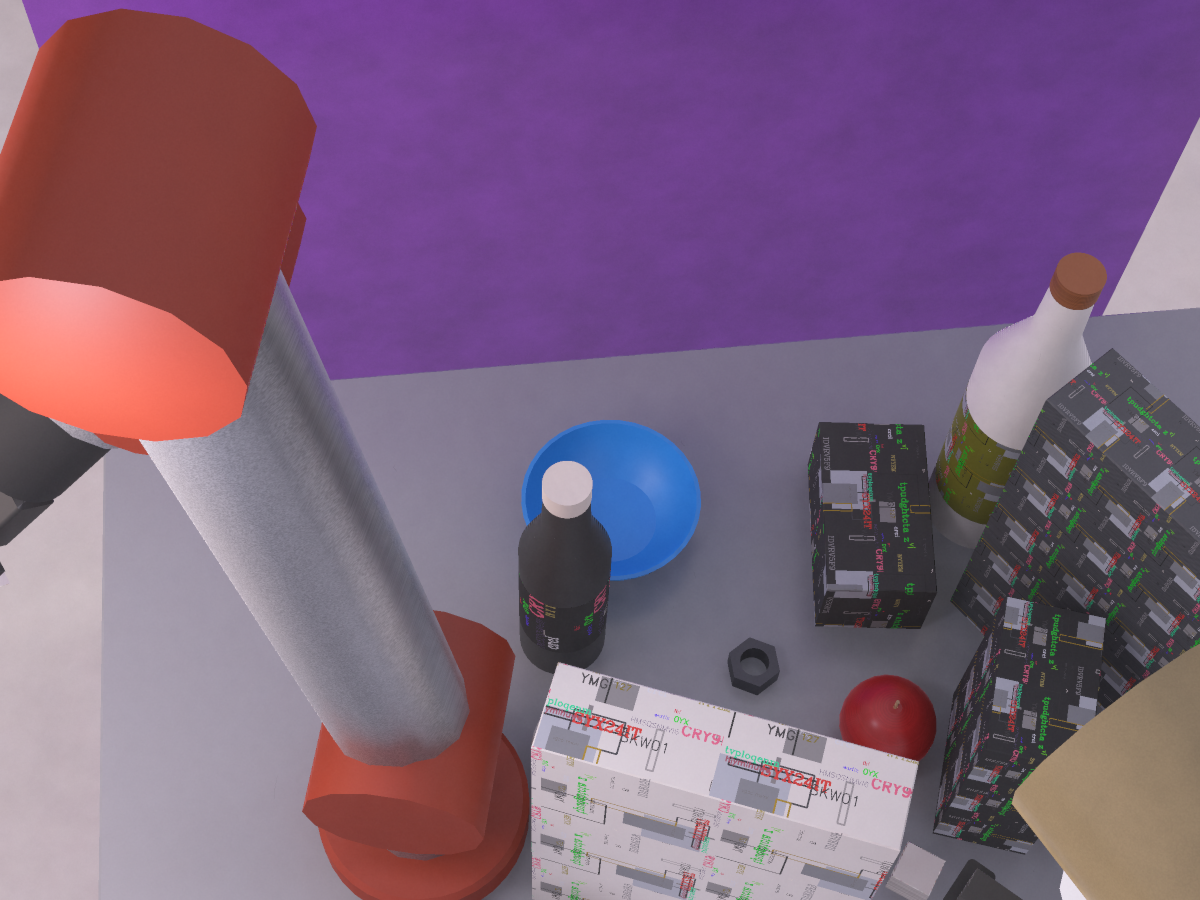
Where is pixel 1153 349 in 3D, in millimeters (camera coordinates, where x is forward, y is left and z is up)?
(1444, -427, 77)

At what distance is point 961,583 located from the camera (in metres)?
1.305

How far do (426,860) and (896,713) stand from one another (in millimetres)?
321

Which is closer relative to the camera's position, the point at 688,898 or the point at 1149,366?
the point at 688,898

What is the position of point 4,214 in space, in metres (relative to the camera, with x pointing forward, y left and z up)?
(0.626, 0.199, 0.079)

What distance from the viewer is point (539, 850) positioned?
1.124 meters

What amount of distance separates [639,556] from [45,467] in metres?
0.518

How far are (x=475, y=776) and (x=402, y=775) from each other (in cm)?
4.7

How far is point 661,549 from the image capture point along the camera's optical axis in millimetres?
1334

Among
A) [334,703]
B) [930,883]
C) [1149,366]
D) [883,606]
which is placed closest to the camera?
[334,703]

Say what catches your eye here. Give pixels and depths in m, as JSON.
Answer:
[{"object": "block", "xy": [915, 873], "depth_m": 1.214}]

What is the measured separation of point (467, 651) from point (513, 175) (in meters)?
0.541

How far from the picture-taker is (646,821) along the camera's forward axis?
40.13 inches

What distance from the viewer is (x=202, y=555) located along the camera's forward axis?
133.6 cm

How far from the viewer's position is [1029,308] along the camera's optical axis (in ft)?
5.858

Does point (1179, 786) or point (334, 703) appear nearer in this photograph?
point (1179, 786)

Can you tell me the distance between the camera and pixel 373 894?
1192 millimetres

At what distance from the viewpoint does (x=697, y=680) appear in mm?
1302
